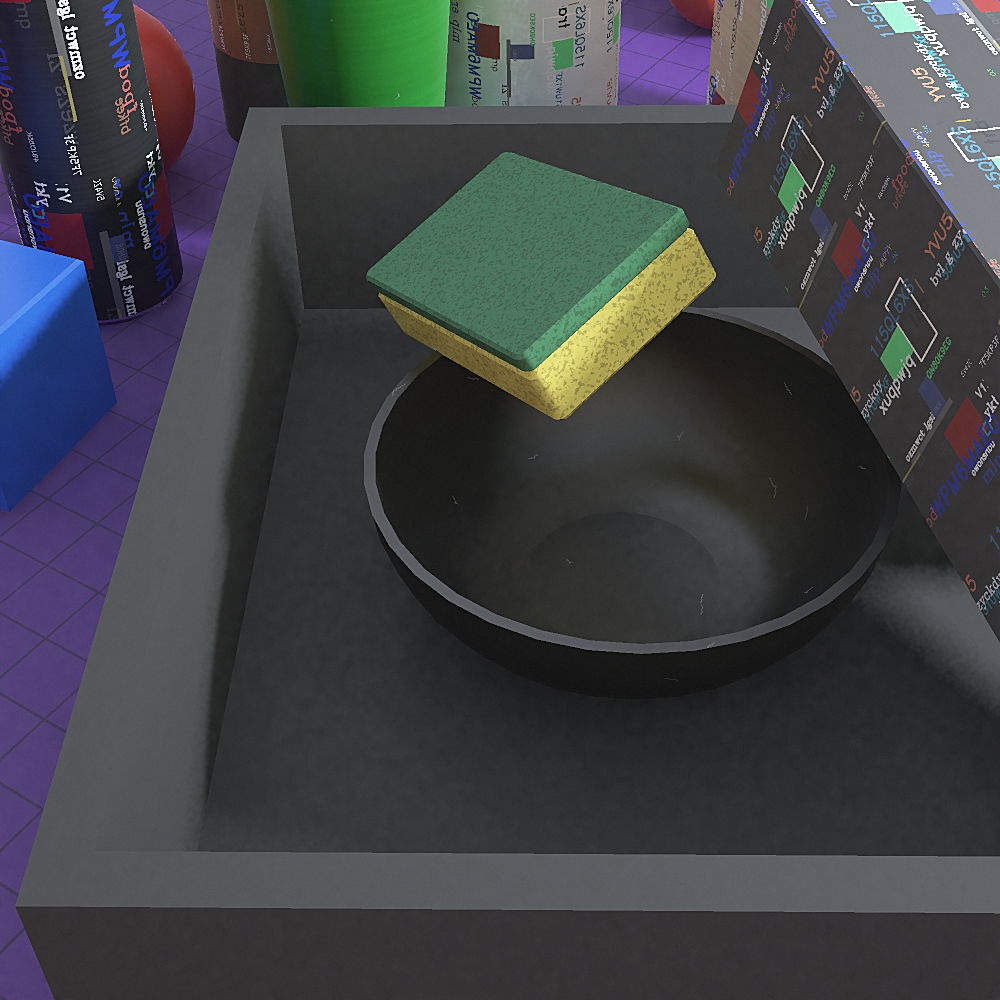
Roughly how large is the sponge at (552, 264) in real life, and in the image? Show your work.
True size ≈ 6.8 cm
Edge pixels: (451, 359), (631, 192)
Size in the image = √((631 - 451)² + (359 - 192)²) = 246 px
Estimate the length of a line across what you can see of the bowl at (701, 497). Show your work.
True size ≈ 13.3 cm
Edge pixels: (387, 553), (891, 464)
Size in the image = √((891 - 387)² + (553 - 464)²) = 512 px
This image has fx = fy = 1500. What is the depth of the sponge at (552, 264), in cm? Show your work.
Depth = focal length × true size / size in the image = 1500 × 6.8 / 246 = 41.5 cm
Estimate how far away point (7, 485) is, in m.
0.455
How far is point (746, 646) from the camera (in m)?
0.348
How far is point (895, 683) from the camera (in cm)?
40.1
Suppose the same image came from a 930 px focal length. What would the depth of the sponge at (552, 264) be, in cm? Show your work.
Depth = focal length × true size / size in the image = 930 × 6.8 / 246 = 25.7 cm
